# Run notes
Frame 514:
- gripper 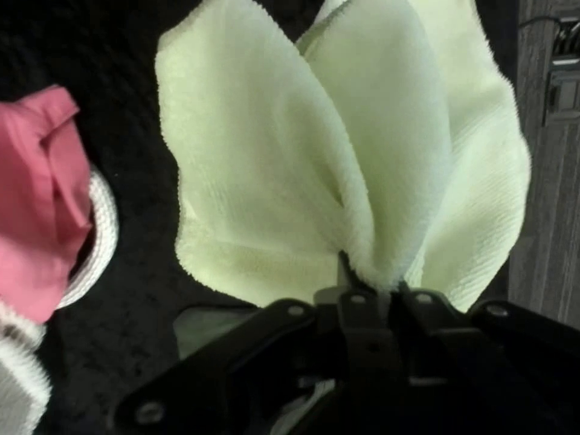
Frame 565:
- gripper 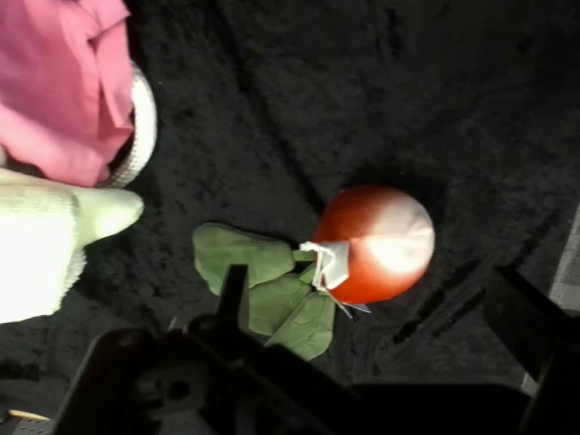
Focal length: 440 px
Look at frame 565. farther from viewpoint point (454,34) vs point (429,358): Point (429,358)
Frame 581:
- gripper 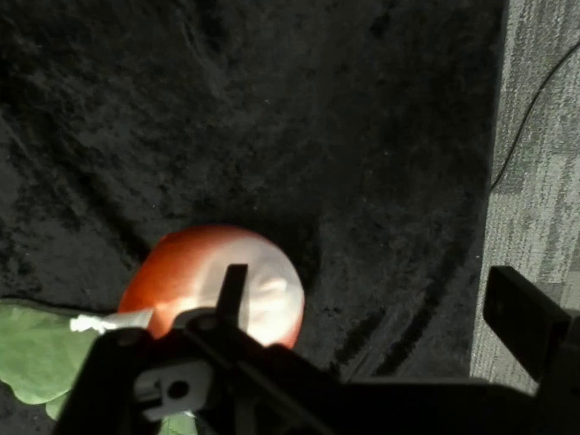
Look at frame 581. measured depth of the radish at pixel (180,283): 169 millimeters
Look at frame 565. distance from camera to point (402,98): 277 millimeters
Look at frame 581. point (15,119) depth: 209 millimeters
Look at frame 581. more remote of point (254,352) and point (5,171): Point (5,171)
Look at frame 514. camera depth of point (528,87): 1216 millimeters
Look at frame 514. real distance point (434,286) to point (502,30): 213 millimeters
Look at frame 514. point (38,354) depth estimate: 320 millimeters
